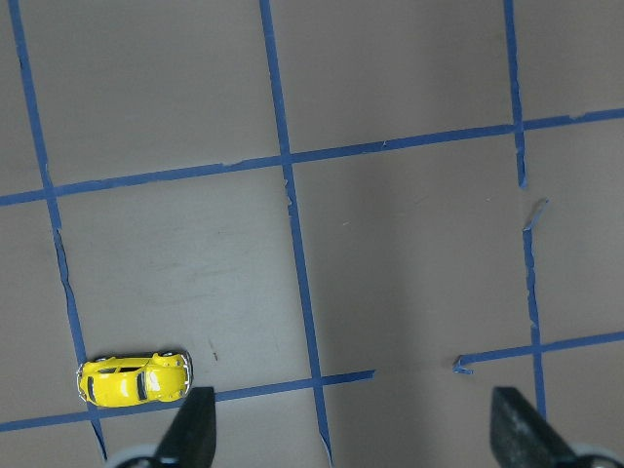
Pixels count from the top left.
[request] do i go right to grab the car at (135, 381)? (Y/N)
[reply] N
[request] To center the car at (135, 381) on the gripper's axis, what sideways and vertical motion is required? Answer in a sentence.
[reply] In the gripper frame, pointing the fingers straight at the car at (135, 381) calls for a shift of 7.5 in to the left and 4.6 in down.
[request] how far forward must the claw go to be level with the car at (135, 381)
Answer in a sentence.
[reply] Ignoring sideways offset, the car at (135, 381) is ahead of the fingertips along the gripper's axis by 10.9 in.
